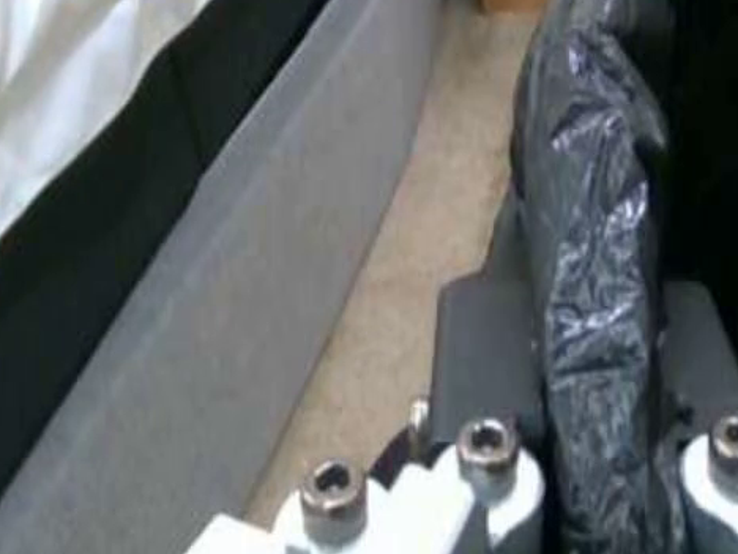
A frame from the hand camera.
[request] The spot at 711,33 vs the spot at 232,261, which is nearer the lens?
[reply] the spot at 711,33
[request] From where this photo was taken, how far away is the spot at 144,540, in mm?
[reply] 542 millimeters
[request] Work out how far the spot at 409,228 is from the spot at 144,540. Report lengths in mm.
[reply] 437 millimeters
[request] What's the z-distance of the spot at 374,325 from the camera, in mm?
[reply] 797 millimeters
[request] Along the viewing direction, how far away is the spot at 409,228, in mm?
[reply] 892 millimeters
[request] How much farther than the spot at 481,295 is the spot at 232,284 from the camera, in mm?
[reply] 507 millimeters
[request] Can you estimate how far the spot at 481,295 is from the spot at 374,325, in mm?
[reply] 679 millimeters
